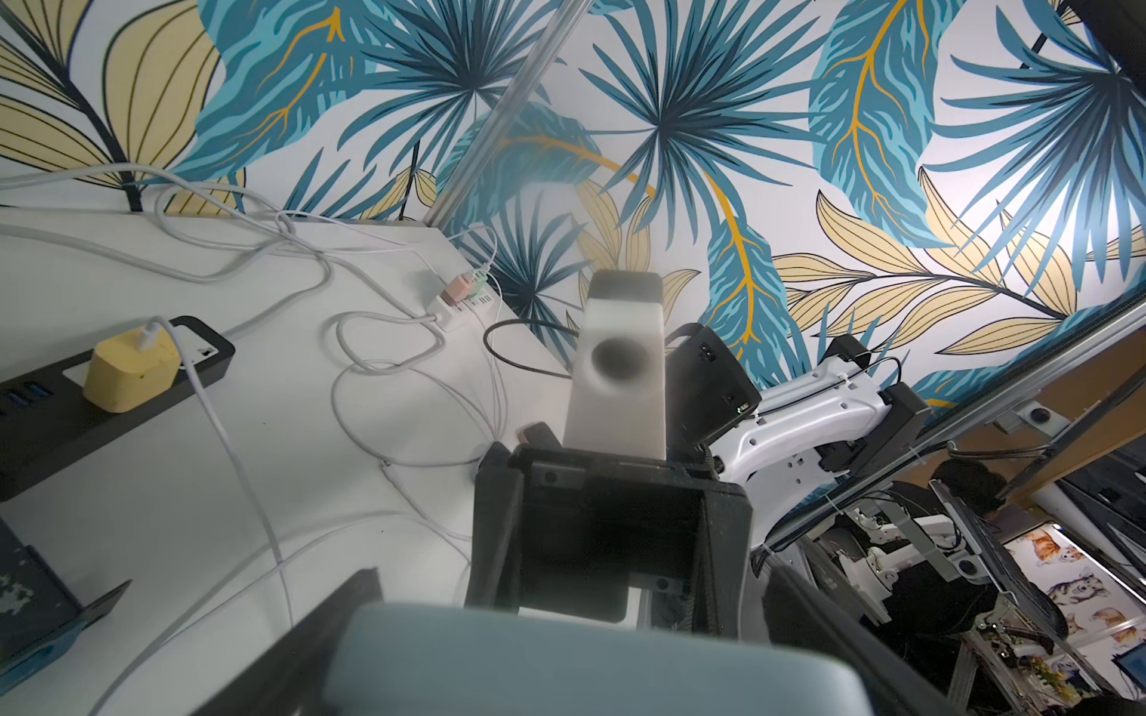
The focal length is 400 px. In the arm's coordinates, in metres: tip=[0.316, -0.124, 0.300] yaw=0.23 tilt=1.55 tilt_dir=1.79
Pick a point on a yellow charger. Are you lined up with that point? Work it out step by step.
Yellow charger: at (133, 371)
Going straight down, the gripper lands: below the image
Gap right in the image ≈ -0.187 m
Gap up in the image ≈ 0.160 m
Image right, in the arm's axes = (cos(yaw), sin(yaw)) = (cos(0.23), sin(0.23)) = (0.974, 0.228)
Image up, in the arm's axes = (-sin(yaw), cos(yaw)) = (-0.228, 0.974)
Move = gap right · image right + gap up · image up = -0.187 · (0.974, 0.228) + 0.160 · (-0.228, 0.974) = (-0.219, 0.113) m
Goal = tip + move = (0.316, -0.124) + (-0.219, 0.113) = (0.097, -0.011) m
Length of the move = √((-0.219)² + 0.113²) = 0.246 m
Lined up (within 0.02 m)? 0.246 ≥ 0.02, so no
